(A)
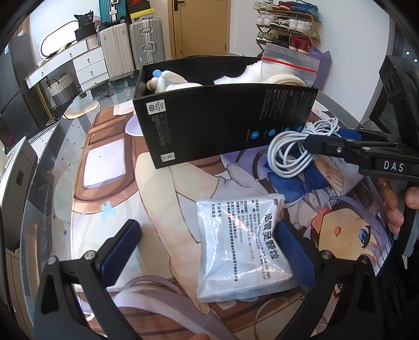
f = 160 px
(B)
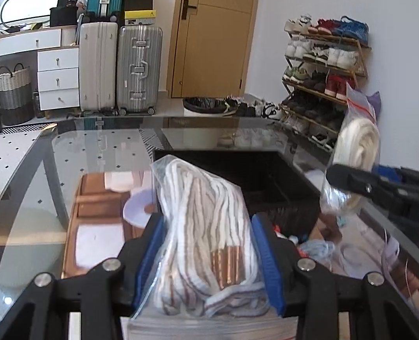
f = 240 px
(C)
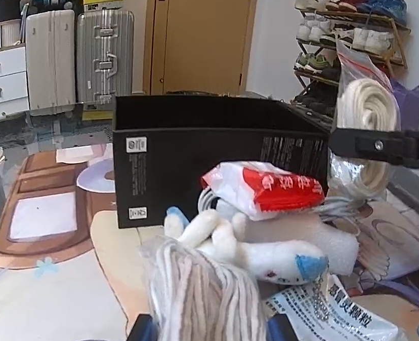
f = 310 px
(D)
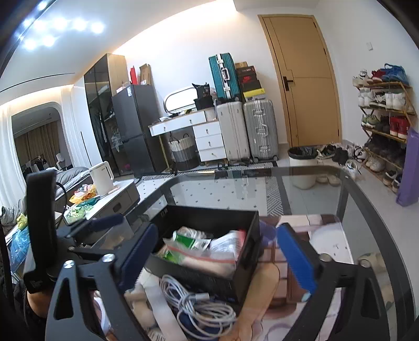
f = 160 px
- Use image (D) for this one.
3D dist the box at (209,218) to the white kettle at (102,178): 106.2 centimetres
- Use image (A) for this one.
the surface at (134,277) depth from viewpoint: 9.0 centimetres
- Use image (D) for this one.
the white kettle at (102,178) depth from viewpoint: 94.0 centimetres
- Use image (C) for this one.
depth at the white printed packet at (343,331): 13.7 centimetres
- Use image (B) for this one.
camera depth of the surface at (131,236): 25.6 centimetres
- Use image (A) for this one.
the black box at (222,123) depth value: 13.1 centimetres
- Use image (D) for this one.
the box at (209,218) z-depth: 26.8 centimetres
